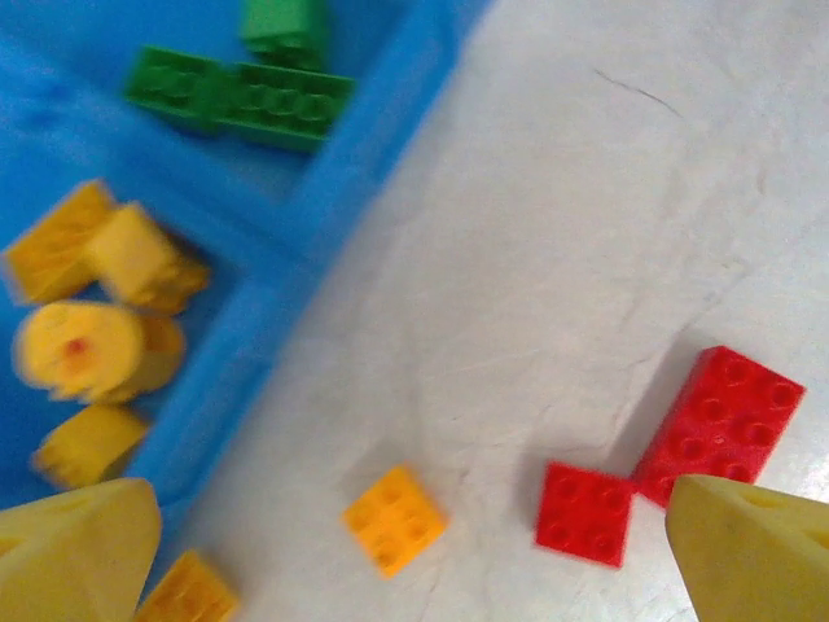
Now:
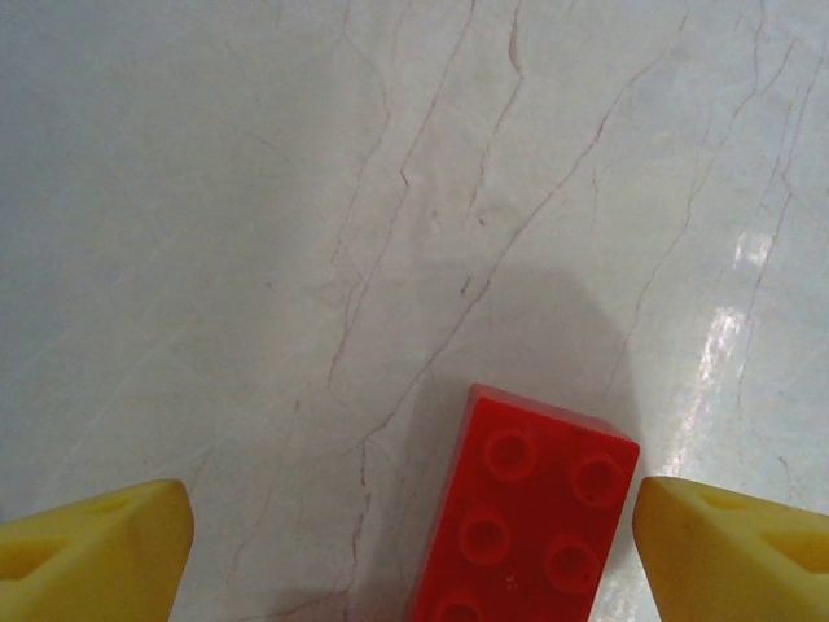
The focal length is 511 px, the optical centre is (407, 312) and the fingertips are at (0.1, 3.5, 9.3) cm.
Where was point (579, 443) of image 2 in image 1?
[774, 377]
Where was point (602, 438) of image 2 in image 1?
[787, 378]
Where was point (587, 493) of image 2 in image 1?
[775, 401]
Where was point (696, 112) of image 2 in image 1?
out of view
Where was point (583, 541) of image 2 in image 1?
[769, 423]
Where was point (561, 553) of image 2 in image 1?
[755, 427]
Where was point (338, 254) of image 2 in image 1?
[639, 265]
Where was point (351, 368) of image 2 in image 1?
[633, 325]
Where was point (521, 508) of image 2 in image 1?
[736, 401]
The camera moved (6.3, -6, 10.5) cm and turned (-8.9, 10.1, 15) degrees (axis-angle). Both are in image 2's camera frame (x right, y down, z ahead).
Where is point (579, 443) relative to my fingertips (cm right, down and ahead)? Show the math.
Same point in image 1: (774, 377)
Lens distortion: small
Corrected for the turn = (774, 377) rotated by (8.9, -10.1, -15) degrees = (648, 219)
Disparity in y = 219 - 443 = -224 px
Pixels from centre = 219 - 312 = -93 px
Depth = (focal length × move down - pixels from centre × move ahead) / disparity = (511 × (-6) - (-93) × 10.5) / (-224) = (-3066 - (-976.5)) / (-224) = -2089.5 / (-224) = 9.3 cm
Right of the camera = (x - centre x) × depth / focal length = (579 - 407) × 9.3 / 511 = 3.1 cm
Down from the camera = (y - centre y) × depth / focal length = (443 - 312) × 9.3 / 511 = 2.4 cm
Offset = (right, down, depth) - fingertips = (3.1, 2.4, 9.3) - (0.1, 3.5, 9.3) = (3.0, -1.1, 0.0) cm
Between the fingers? maybe
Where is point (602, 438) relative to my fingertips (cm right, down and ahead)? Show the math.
Same point in image 1: (787, 378)
Lens distortion: small
Corrected for the turn = (787, 378) rotated by (8.9, -10.1, -15) degrees = (658, 217)
Disparity in y = 217 - 438 = -221 px
Pixels from centre = 217 - 312 = -95 px
Depth = (focal length × move down - pixels from centre × move ahead) / disparity = (511 × (-6) - (-95) × 10.5) / (-221) = (-3066 - (-997.5)) / (-221) = -2068.5 / (-221) = 9.4 cm
Right of the camera = (x - centre x) × depth / focal length = (602 - 407) × 9.4 / 511 = 3.6 cm
Down from the camera = (y - centre y) × depth / focal length = (438 - 312) × 9.4 / 511 = 2.3 cm
Offset = (right, down, depth) - fingertips = (3.6, 2.3, 9.4) - (0.1, 3.5, 9.3) = (3.5, -1.2, 0.1) cm
Between the fingers? maybe
